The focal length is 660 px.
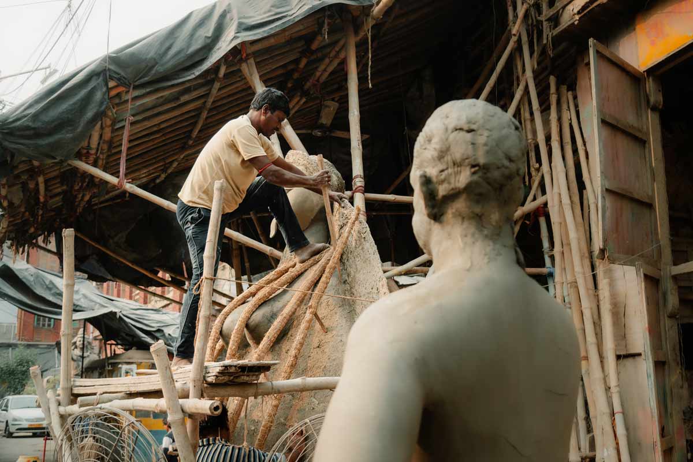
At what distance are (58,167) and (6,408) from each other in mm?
14867

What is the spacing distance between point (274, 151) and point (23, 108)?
8.30ft

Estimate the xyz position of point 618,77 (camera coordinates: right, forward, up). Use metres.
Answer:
(2.16, 5.23, 1.22)

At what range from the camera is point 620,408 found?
4934mm

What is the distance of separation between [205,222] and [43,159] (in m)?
2.39

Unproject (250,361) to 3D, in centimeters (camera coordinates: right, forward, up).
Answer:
(-46, 319, -63)

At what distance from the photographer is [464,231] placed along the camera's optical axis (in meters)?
1.36

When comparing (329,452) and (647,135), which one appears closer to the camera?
(329,452)

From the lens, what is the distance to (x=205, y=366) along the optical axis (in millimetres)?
3316

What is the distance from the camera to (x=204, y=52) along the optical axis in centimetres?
571

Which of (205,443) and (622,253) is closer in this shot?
(205,443)

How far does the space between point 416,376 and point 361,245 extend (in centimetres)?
354

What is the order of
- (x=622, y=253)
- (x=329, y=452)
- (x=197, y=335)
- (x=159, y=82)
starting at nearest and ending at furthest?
(x=329, y=452), (x=197, y=335), (x=622, y=253), (x=159, y=82)

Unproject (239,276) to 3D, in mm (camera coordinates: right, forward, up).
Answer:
(-1398, 8672, -595)

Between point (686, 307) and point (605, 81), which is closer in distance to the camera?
point (605, 81)

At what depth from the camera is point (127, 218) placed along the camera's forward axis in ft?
25.4

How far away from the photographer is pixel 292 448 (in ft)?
13.1

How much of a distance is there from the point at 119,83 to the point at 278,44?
5.04 ft

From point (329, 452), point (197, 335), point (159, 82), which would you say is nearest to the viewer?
point (329, 452)

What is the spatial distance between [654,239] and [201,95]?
4.20m

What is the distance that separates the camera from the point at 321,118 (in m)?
7.90

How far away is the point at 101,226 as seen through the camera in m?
7.73

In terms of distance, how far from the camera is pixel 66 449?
4293 millimetres
